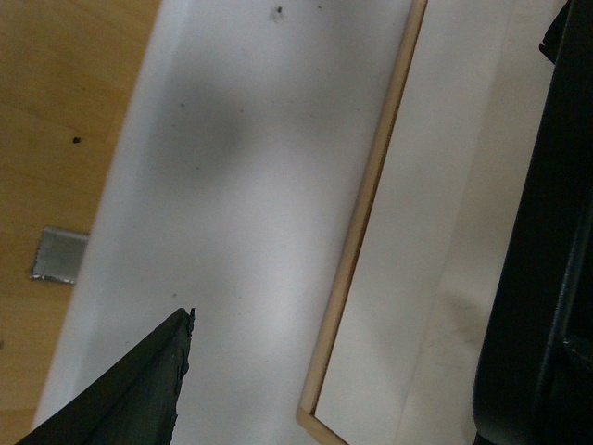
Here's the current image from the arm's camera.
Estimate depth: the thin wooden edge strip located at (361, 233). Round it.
Depth: 10 in.
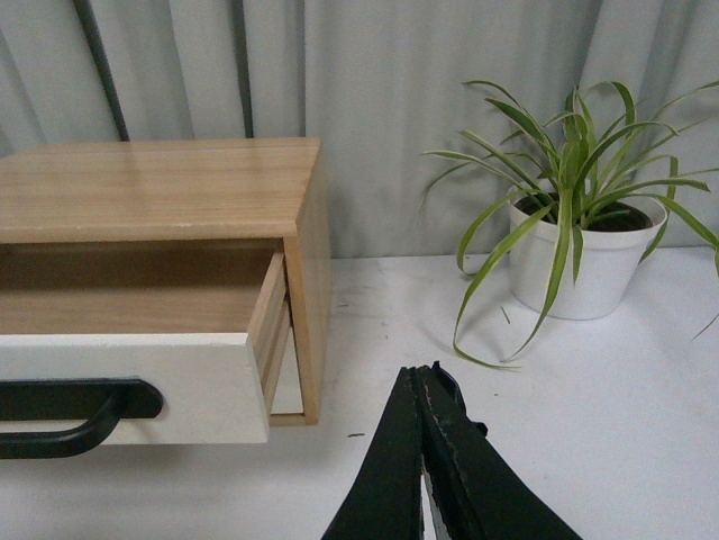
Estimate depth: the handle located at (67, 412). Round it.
Depth: 9 in.
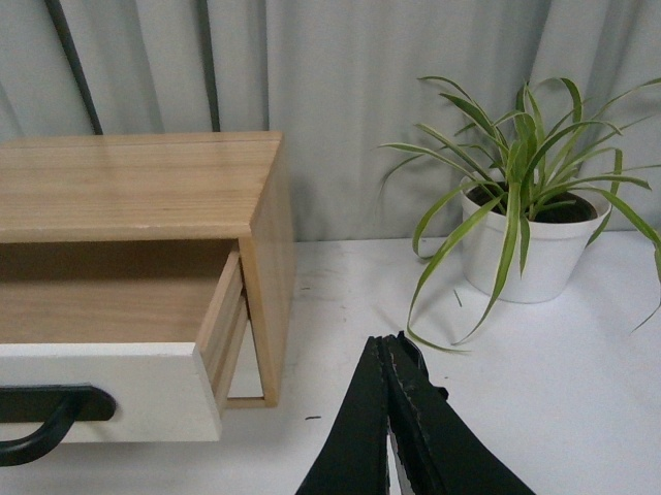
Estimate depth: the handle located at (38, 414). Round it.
Depth: 9 in.
